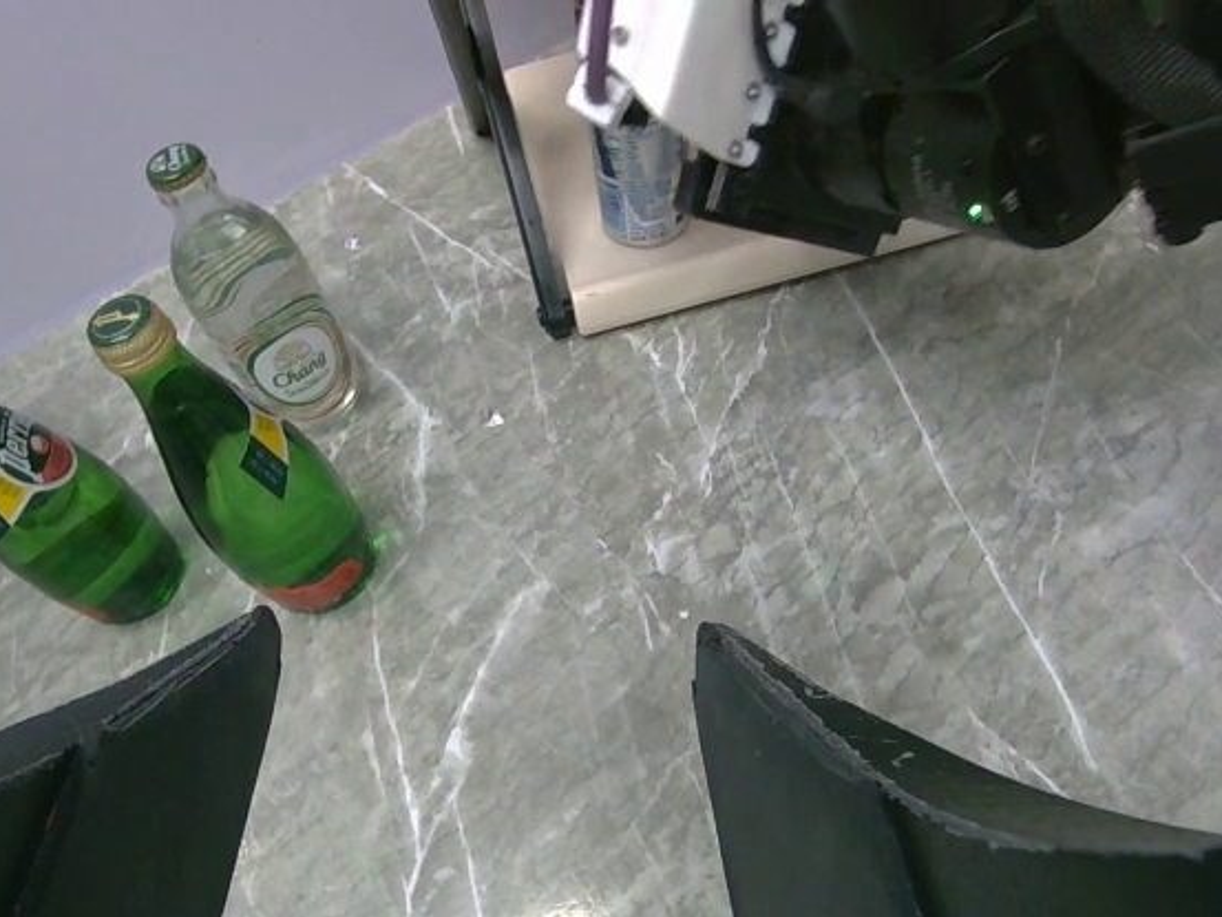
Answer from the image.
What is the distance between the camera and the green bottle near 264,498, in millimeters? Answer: 366 mm
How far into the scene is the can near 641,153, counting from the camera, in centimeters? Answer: 44.6 cm
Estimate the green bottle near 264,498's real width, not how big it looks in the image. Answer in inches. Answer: 2.0 in
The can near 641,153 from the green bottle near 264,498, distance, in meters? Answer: 0.263 m
